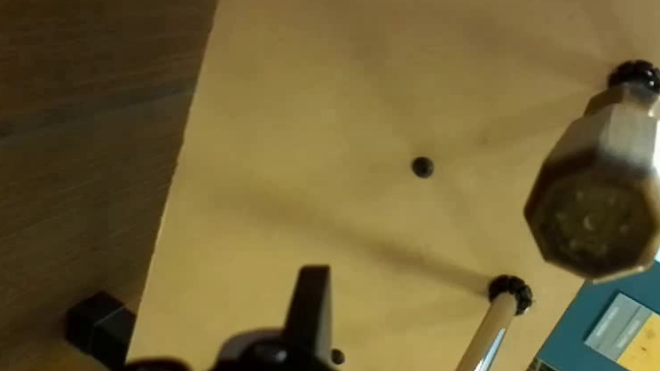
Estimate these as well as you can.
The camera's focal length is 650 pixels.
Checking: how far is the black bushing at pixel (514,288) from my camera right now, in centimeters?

40.5cm

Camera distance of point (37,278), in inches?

56.0in

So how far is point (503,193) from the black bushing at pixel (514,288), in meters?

0.063m

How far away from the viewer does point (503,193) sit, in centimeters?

39.2cm

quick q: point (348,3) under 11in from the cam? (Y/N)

N

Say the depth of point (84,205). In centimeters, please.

143.4cm

